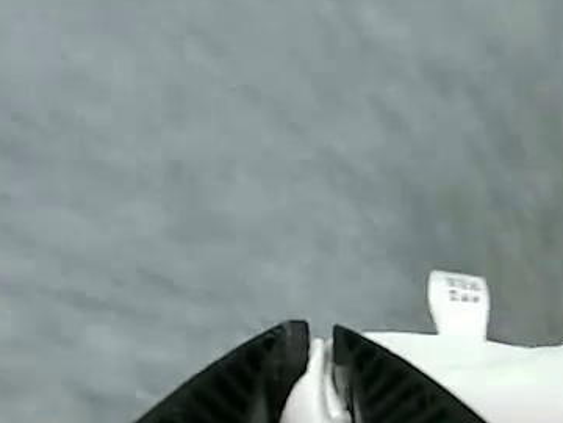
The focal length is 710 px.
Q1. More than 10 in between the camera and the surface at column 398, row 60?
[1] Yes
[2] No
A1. 2

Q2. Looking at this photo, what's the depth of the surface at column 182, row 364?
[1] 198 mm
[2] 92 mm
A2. 1

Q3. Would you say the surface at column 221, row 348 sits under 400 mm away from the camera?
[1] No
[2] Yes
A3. 2

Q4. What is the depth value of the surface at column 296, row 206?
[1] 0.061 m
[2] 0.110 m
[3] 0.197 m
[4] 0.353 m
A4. 3

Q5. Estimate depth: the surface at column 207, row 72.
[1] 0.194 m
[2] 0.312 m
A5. 1

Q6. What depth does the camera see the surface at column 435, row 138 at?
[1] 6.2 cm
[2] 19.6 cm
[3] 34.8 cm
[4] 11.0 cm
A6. 2

